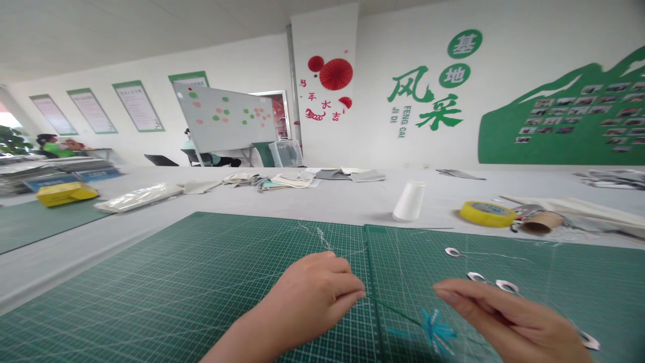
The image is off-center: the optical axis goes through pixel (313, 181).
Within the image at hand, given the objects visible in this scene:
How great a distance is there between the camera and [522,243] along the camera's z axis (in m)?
0.392

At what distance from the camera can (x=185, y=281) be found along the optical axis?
1.052 ft

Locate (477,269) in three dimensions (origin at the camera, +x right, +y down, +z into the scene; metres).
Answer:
(0.337, 0.240, 0.320)

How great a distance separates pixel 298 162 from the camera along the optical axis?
2917 millimetres

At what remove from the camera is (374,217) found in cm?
52.7

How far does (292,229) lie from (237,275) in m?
0.185

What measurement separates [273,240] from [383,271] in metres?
0.274

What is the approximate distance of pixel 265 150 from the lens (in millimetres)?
2622

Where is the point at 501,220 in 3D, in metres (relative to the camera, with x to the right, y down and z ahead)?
(0.549, 0.153, 0.455)

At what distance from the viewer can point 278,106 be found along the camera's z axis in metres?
3.117

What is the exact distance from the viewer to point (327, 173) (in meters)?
1.016

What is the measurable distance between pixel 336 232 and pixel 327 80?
2.745m

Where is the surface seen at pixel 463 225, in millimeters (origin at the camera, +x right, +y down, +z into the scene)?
(455, 178, 474)

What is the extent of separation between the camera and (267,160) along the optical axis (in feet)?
8.896

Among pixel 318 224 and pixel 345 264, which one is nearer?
pixel 345 264

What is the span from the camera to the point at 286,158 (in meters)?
2.785

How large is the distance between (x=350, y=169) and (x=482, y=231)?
0.686 metres

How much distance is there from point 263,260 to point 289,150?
2635mm

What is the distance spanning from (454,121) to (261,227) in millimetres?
3600

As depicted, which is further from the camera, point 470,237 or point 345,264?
point 470,237
